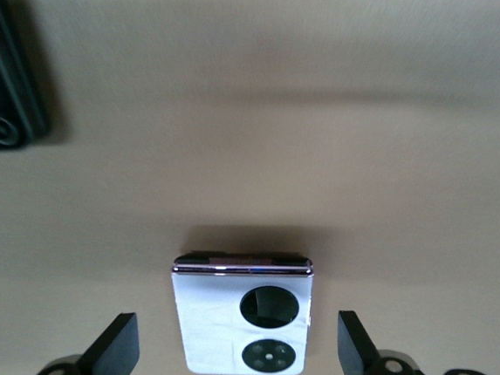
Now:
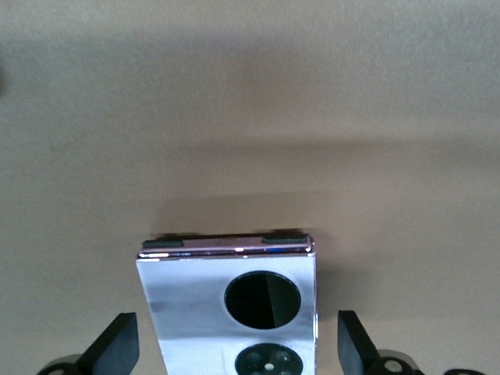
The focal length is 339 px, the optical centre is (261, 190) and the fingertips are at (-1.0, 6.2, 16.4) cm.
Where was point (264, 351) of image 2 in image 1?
[266, 344]
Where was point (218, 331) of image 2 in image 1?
[231, 329]
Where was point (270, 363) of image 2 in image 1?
[270, 353]
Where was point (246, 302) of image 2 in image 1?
[256, 308]
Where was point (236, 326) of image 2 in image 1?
[246, 326]
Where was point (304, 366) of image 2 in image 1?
[296, 357]
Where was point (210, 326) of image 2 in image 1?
[225, 325]
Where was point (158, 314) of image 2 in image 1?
[184, 313]
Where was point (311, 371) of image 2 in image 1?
[301, 361]
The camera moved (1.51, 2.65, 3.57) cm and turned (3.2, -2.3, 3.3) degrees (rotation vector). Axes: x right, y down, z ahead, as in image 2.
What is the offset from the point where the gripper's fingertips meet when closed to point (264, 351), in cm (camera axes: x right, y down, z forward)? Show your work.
Same point in image 1: (266, 344)
Lens distortion: small
Corrected for the turn = (266, 344) rotated by (-3.2, 2.3, -3.3) degrees = (290, 367)
Disparity in x = 290 - 264 = 26 px
Pixels from centre = 290 - 261 = 29 px
Depth = (focal length * move right - pixels from centre * move ahead) / disparity = (339 * 1.51 - 29 * 3.57) / 26 = (511.89 - 103.53) / 26 = 408.36 / 26 = 15.7 cm
Right of the camera = (x - centre x) * depth / focal length = (264 - 261) * 15.7 / 339 = 0.1 cm
Down from the camera = (y - centre y) * depth / focal length = (351 - 190) * 15.7 / 339 = 7.5 cm
Offset = (right, down, depth) - fingertips = (0.1, 7.5, 15.7) - (-1.0, 6.2, 16.4) = (1.1, 1.3, -0.7) cm
Between the fingers? maybe
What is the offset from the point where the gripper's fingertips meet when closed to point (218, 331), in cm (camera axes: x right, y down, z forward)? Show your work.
Same point in image 1: (231, 329)
Lens distortion: small
Corrected for the turn = (231, 329) rotated by (-3.2, 2.3, -3.3) degrees = (253, 352)
Disparity in x = 253 - 218 = 35 px
Pixels from centre = 253 - 261 = -8 px
Depth = (focal length * move right - pixels from centre * move ahead) / disparity = (339 * 1.51 - (-8) * 3.57) / 35 = (511.89 - (-28.56)) / 35 = 540.45 / 35 = 15.4 cm
Right of the camera = (x - centre x) * depth / focal length = (218 - 261) * 15.4 / 339 = -2.0 cm
Down from the camera = (y - centre y) * depth / focal length = (331 - 190) * 15.4 / 339 = 6.4 cm
Offset = (right, down, depth) - fingertips = (-2.0, 6.4, 15.4) - (-1.0, 6.2, 16.4) = (-1.0, 0.2, -1.0) cm
Between the fingers? yes
